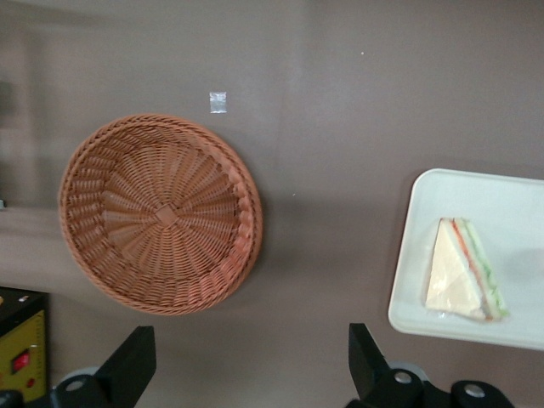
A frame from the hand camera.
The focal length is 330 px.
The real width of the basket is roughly 29.3 cm.
